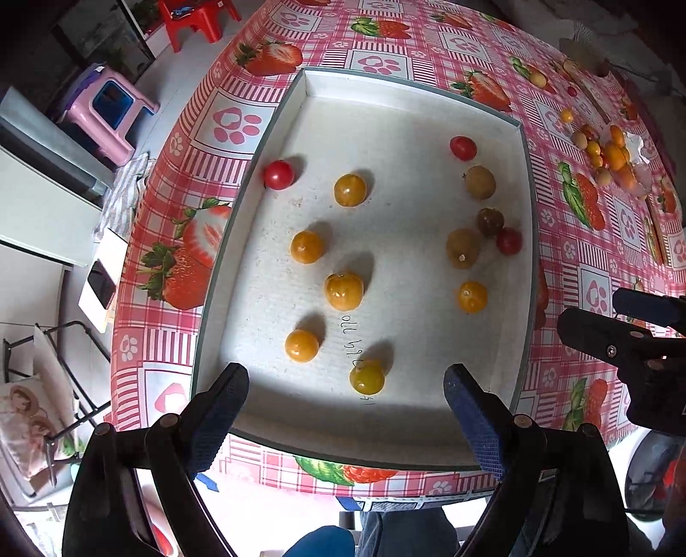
the spot at pixel 546,271 z distance from camera = 18.6 centimetres
sensor-to-spot at pixel 415,423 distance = 16.6 centimetres
the spot at pixel 210,376 distance from the spot at pixel 445,501 = 20.8 centimetres
the spot at pixel 491,208 distance to camera = 18.8 centimetres
depth to the spot at pixel 445,501 = 15.4 centimetres
